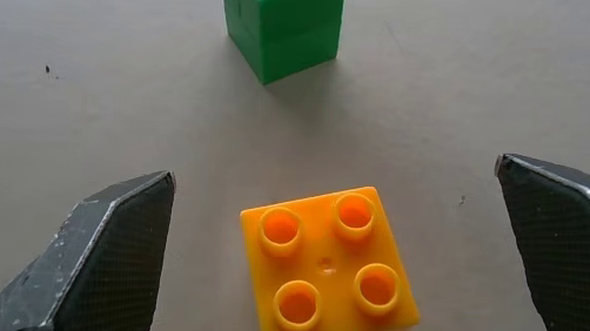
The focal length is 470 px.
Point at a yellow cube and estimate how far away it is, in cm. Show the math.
Location: (327, 278)
Endpoints: (254, 296), (403, 267)
Size in the image = √((403 − 254)² + (296 − 267)²) = 152 px
Physical size ≈ 2.8 cm
Depth = focal length × physical size / size in the image = 470 × 2.8 / 152 = 8.7 cm
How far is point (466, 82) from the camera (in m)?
0.150
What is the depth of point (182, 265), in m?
0.113
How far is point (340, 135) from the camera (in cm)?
13.9
